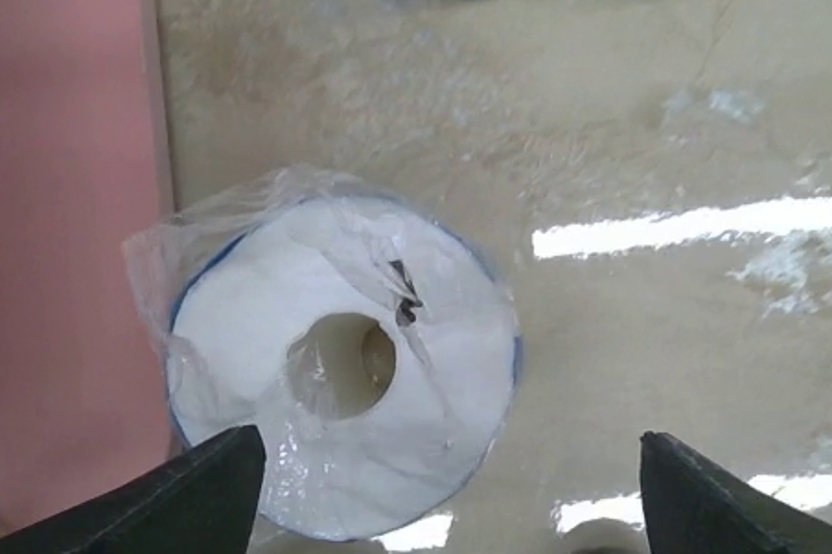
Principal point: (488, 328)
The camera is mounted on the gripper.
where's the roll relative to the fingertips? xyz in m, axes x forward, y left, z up (0.092, 0.039, 0.025)
